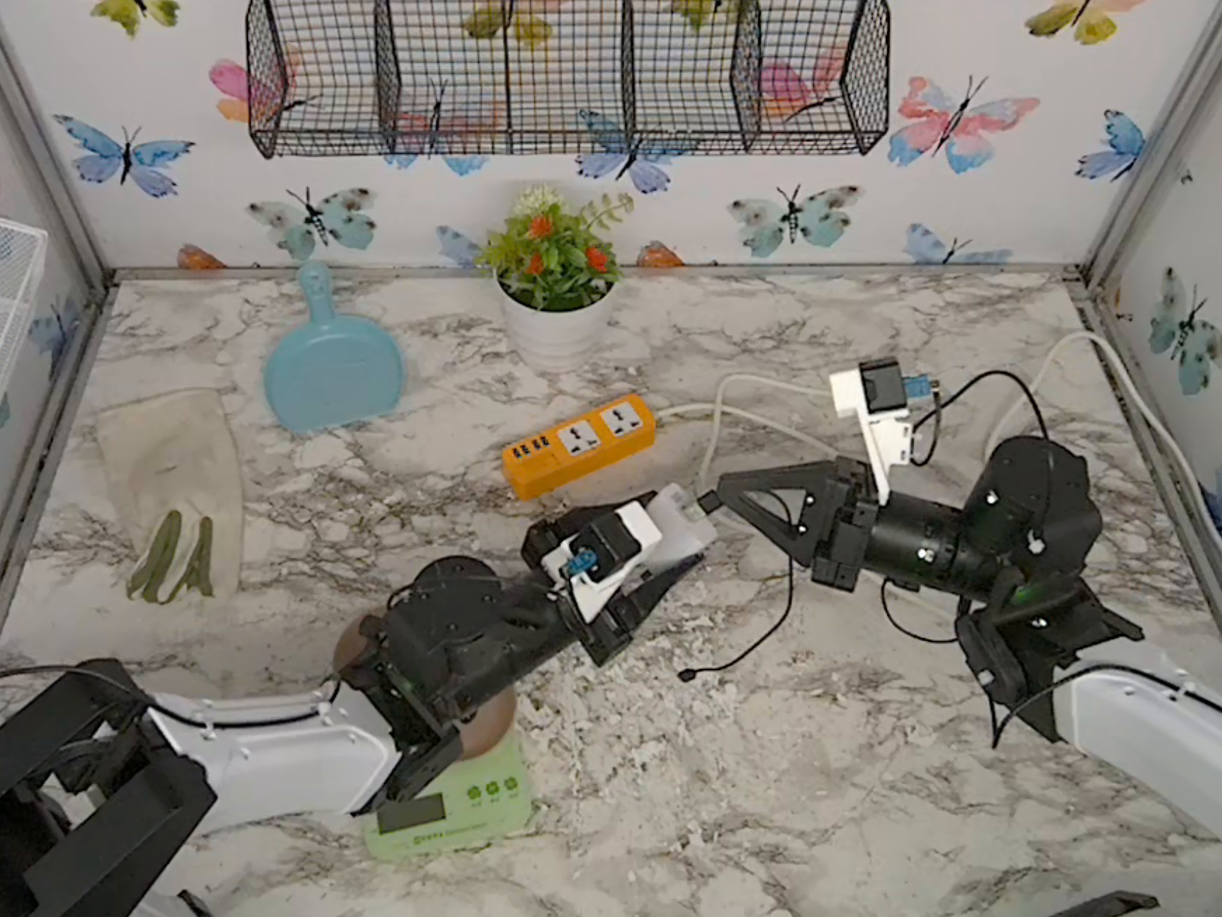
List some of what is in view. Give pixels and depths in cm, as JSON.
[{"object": "green electronic scale pink tray", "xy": [484, 797], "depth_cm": 84.0}, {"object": "beige cloth glove", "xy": [166, 453], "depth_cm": 106.4}, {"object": "orange power strip", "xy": [624, 426], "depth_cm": 105.8}, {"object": "blue plastic dustpan", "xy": [327, 372], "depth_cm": 113.1}, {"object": "potted plant white pot", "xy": [551, 341], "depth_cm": 110.3}]
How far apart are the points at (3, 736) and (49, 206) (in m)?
0.822
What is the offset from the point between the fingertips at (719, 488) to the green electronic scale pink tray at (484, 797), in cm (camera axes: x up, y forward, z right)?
-25.6, 10.4, -17.0
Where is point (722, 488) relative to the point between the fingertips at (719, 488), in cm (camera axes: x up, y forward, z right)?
0.0, -0.4, 0.1
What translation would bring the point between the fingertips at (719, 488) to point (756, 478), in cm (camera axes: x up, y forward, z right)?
0.8, -1.4, 2.3
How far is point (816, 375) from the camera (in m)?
1.140
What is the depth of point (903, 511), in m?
0.689
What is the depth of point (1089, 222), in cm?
121.4
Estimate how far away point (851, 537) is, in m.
0.670
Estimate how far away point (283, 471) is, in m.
1.060
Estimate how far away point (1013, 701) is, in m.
0.636
